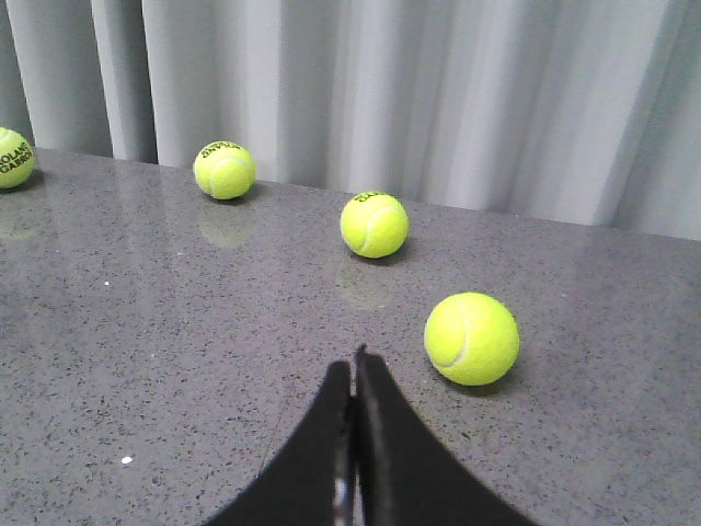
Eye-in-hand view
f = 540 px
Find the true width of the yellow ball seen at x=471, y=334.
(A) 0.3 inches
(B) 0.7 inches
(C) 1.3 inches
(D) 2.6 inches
D
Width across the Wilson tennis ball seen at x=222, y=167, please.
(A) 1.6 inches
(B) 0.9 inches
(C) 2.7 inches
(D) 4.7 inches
C
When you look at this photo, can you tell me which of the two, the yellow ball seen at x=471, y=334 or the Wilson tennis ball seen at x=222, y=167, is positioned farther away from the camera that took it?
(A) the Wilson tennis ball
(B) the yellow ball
A
